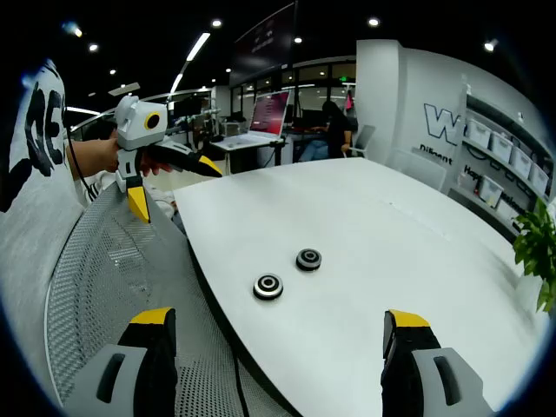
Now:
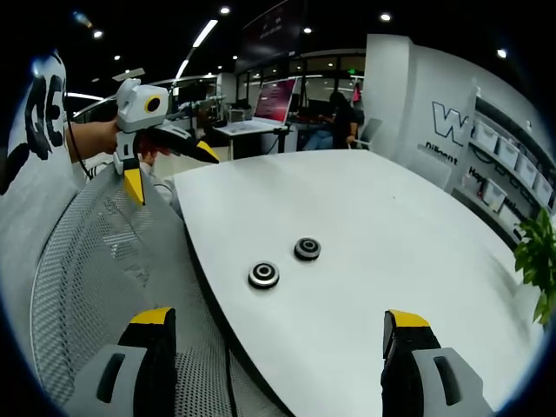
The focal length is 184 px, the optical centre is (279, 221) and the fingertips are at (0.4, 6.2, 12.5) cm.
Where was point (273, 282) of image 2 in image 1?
[278, 292]
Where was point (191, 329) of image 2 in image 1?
[198, 342]
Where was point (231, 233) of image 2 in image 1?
[234, 246]
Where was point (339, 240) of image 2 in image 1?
[338, 248]
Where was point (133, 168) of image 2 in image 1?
[136, 186]
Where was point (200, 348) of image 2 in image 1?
[208, 361]
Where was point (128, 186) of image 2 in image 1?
[132, 204]
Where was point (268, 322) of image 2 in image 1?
[274, 332]
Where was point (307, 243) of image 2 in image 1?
[308, 254]
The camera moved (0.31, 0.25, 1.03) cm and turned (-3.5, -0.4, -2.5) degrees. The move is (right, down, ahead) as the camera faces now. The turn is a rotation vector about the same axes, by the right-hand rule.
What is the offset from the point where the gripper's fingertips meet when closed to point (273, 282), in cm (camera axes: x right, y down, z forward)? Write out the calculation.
Match in image 1: (278, 292)
Lens distortion: small
Corrected for the turn = (278, 292) rotated by (3.5, 0.4, 2.5) degrees = (277, 279)
Shift in x = 277 − 273 = 4 px, too small to triangulate
Depth by eye ≈ 24.1 cm
Right of the camera ≈ -0.8 cm
Down from the camera ≈ 8.2 cm
From the fingertips = (right, down, depth) − fingertips = (-0.8, 8.2, 24.1) − (0.4, 6.2, 12.5) = (-1.2, 2.0, 11.6) cm
Between the fingers? no
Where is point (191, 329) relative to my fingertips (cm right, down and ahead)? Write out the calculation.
Match in image 1: (198, 342)
Lens distortion: too large to triangulate
Depth by eye ≈ 17.1 cm
Right of the camera ≈ -10.3 cm
Down from the camera ≈ 12.6 cm
From the fingertips = (right, down, depth) − fingertips = (-10.3, 12.6, 17.1) − (0.4, 6.2, 12.5) = (-10.7, 6.4, 4.6) cm
Between the fingers? no
